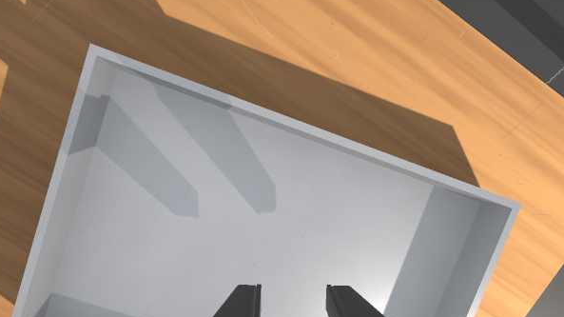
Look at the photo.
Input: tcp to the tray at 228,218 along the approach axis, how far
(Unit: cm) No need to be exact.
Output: Approx. 2 cm
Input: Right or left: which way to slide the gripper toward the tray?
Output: Left
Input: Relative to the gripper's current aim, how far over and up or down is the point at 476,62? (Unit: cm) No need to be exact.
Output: Right 8 cm, up 9 cm
